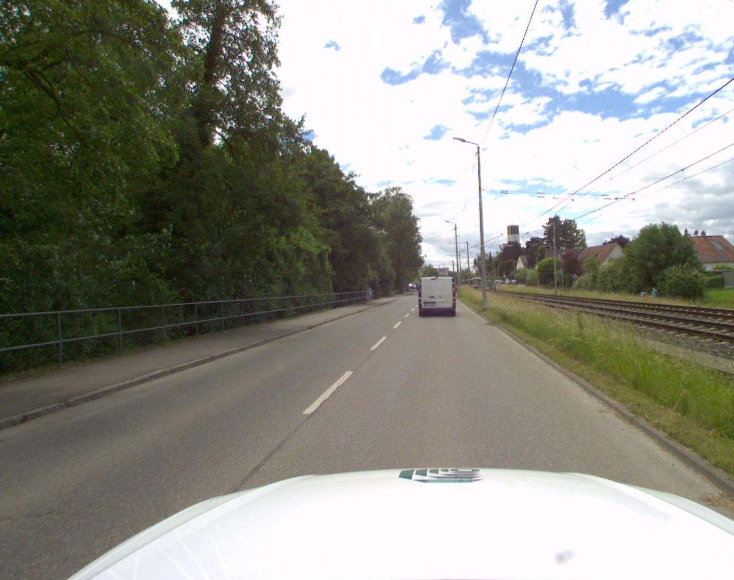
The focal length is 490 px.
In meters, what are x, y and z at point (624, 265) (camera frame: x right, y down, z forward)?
(28.00, -2.61, 50.16)

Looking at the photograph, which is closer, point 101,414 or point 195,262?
point 101,414

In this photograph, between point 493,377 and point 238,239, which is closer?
point 493,377

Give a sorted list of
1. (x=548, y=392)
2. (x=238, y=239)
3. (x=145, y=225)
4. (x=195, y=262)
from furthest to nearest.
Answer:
(x=238, y=239), (x=145, y=225), (x=195, y=262), (x=548, y=392)

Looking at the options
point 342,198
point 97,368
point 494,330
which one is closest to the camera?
point 97,368

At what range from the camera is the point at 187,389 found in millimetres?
8640

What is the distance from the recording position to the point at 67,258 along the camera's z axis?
41.3 ft

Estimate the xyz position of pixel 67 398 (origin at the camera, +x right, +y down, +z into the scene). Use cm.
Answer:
(-436, 158, 801)

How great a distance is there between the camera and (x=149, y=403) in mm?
7708

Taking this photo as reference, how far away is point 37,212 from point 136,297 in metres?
3.85

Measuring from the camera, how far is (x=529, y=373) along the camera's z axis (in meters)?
8.16

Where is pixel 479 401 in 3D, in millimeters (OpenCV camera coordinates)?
(1496, 1439, 6340)

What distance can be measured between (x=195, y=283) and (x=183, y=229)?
1.80 metres

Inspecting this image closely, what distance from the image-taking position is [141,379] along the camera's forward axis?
9542mm

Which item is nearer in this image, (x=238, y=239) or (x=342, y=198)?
(x=238, y=239)

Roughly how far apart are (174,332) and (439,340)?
8893 millimetres

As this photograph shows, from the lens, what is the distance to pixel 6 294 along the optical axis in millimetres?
10458

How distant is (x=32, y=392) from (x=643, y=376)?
9234mm

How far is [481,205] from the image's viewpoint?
996 inches

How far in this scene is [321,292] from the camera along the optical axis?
34.2 m

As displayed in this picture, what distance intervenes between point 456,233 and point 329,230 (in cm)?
1706

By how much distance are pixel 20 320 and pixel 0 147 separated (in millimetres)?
3949

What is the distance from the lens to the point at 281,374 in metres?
9.39
